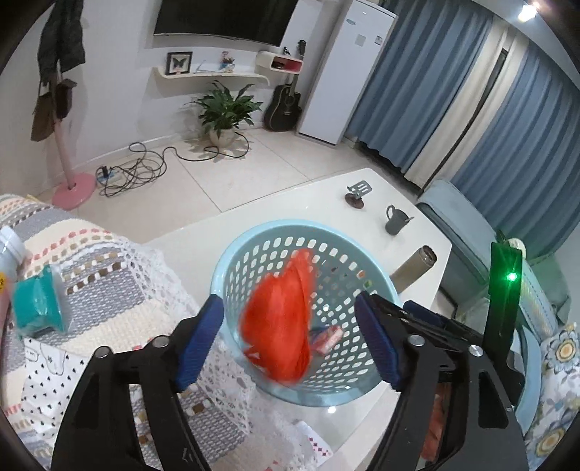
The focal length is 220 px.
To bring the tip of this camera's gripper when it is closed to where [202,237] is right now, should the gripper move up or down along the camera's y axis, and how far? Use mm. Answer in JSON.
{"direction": "up", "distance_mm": 43}

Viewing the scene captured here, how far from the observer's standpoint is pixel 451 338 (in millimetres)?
116

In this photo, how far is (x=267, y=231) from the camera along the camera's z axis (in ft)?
1.085

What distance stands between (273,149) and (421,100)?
5.330ft

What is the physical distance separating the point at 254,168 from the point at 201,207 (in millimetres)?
575

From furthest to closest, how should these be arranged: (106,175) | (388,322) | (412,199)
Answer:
(412,199) > (106,175) > (388,322)

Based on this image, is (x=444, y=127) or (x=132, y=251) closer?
(x=132, y=251)

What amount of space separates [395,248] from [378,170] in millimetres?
1794

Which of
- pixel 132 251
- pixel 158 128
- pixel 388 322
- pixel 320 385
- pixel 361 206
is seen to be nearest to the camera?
pixel 388 322

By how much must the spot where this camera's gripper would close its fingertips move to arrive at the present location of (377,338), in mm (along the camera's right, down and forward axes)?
(38, 8, -47)

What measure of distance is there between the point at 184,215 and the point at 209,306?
1156mm

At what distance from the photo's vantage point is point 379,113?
2.034 meters

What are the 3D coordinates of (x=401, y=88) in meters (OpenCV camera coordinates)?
(1.158, -1.571, 1.704)

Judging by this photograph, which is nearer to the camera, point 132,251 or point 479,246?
point 132,251

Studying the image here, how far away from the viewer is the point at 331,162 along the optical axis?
2041 mm

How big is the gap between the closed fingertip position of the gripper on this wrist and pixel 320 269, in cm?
29.6

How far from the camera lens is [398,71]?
1.631 metres

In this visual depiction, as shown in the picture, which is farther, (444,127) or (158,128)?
(444,127)

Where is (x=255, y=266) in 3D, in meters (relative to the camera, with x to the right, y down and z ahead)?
(-0.057, 0.045, 0.370)

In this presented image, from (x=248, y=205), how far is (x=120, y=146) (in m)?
1.344

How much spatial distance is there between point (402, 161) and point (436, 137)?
0.514 metres

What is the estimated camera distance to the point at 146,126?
1241 millimetres

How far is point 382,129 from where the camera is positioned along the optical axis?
208.4cm

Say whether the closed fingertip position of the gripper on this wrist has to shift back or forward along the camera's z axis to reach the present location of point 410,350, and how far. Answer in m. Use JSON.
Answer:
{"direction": "back", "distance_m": 0.064}

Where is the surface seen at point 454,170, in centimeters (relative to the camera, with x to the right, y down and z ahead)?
(167.0, -71.0, 172.2)

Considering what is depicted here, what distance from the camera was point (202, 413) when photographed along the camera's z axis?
104mm

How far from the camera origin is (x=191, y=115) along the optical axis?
1.460 metres
